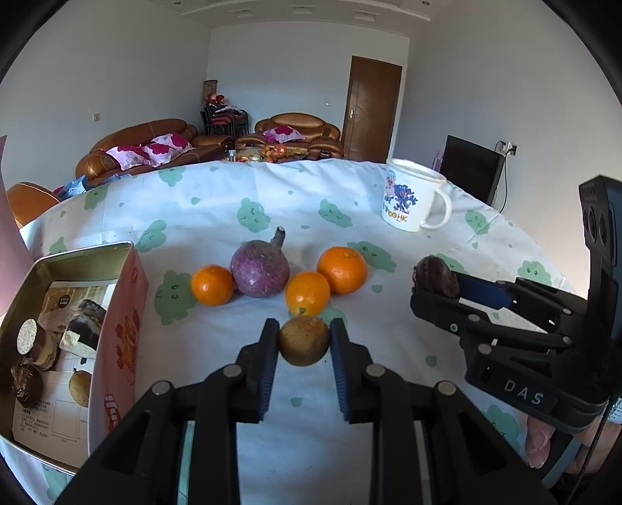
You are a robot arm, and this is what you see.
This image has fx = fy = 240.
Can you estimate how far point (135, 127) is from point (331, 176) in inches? 115.9 inches
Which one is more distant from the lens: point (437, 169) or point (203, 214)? point (437, 169)
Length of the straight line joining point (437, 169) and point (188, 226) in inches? 87.4 inches
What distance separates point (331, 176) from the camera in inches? 14.9 inches
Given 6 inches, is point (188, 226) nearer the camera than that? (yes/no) no
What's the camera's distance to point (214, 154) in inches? 103.9 inches
